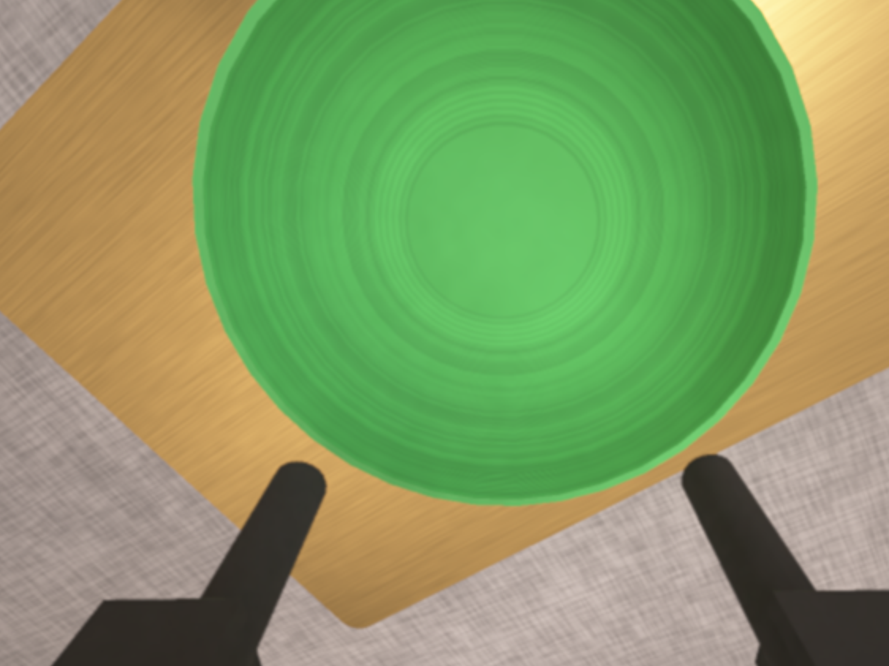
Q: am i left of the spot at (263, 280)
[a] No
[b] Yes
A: a
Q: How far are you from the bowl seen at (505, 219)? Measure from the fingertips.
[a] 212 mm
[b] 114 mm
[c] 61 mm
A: b
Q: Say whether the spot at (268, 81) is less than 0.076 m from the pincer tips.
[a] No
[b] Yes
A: a
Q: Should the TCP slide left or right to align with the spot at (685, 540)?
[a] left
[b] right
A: b
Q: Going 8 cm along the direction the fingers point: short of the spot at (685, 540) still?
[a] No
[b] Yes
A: b
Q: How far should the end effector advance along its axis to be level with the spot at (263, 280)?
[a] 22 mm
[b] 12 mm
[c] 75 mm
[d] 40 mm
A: c
